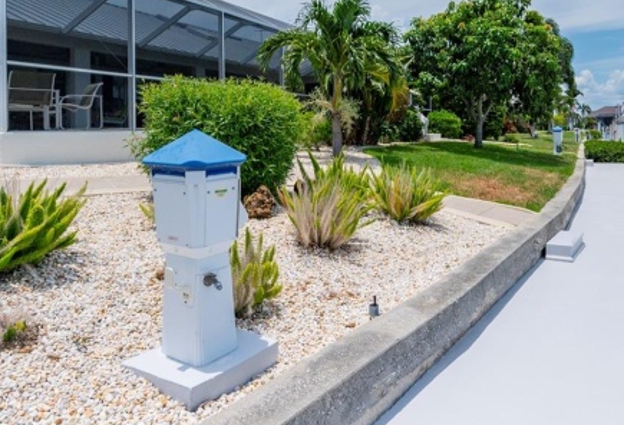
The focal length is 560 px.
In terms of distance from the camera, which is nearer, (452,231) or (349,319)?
(349,319)

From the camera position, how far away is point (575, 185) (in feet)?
33.8

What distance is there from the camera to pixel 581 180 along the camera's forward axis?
11971 mm

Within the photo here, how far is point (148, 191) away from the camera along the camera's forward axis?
647cm

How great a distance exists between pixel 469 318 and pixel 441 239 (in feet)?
6.62

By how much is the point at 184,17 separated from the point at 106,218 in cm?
1062

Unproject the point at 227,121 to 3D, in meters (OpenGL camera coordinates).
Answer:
(-0.82, 0.94, -5.87)

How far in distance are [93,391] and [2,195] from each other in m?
1.79

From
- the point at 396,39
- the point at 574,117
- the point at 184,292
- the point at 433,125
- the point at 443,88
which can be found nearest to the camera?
the point at 184,292

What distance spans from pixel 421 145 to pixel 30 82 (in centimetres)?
970

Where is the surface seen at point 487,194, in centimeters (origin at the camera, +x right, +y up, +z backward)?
(280, 28, -873)

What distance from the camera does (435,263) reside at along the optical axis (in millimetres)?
5266

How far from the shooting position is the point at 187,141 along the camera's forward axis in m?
2.89

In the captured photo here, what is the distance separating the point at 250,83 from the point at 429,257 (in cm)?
291

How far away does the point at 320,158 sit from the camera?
1240cm

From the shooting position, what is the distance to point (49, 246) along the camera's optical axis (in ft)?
13.2

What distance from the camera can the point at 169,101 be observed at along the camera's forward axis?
20.1ft

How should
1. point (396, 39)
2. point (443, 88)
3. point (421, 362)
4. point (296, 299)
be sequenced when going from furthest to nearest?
point (443, 88) > point (396, 39) > point (296, 299) > point (421, 362)

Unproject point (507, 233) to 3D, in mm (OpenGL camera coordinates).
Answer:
(2320, -252, -6491)

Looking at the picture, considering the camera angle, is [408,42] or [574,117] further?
[574,117]

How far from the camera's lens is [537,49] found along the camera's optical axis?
1724cm

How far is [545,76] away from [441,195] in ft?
41.5
